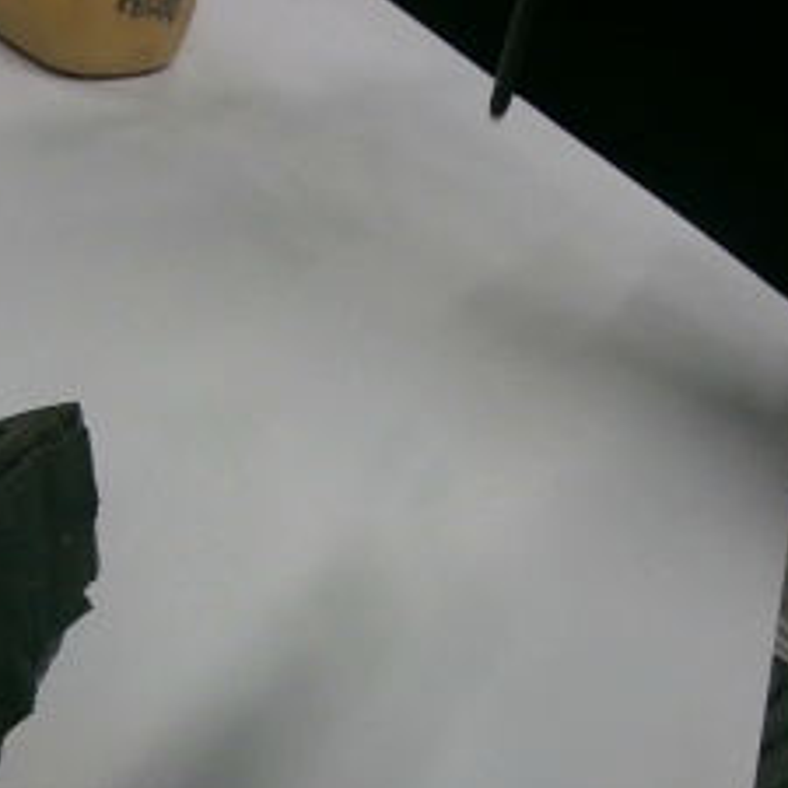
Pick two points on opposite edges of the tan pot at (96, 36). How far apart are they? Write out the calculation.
Actual size ≈ 6.7 cm
Edges: (1, 35), (180, 35)
Apparent size = 180 − 1 = 179 px
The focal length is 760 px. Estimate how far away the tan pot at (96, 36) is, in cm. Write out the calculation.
Distance = focal length × actual size ÷ apparent size = 760 × 6.7 ÷ 179 = 28.4 cm
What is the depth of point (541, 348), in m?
0.312
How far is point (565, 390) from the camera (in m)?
0.299
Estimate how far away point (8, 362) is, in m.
0.191
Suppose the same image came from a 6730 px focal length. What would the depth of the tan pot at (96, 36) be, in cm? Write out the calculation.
Distance = focal length × actual size ÷ apparent size = 6730 × 6.7 ÷ 179 = 251.9 cm
